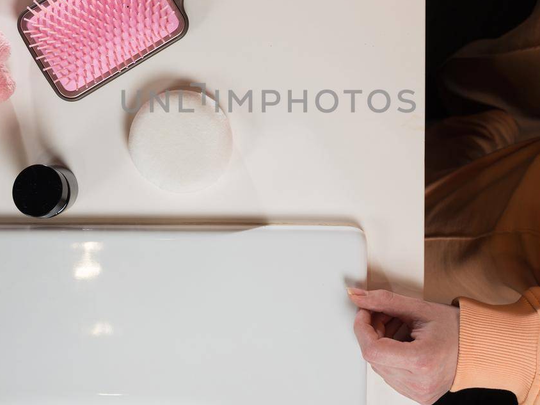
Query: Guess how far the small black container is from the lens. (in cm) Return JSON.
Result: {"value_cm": 58.7}
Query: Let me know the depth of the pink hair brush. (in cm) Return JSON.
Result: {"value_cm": 60.0}
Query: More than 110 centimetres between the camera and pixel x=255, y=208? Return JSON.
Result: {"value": false}
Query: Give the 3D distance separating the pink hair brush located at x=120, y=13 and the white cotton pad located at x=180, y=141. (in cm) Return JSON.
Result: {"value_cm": 10.5}
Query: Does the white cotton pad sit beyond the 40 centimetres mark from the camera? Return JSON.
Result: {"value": true}
